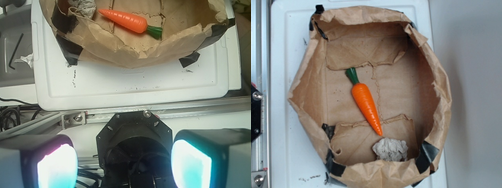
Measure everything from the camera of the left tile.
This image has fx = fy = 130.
point (223, 104) camera range: 28cm
sensor-to-point (9, 10) distance: 28cm
the Allen key seen at (15, 50) z-depth: 30cm
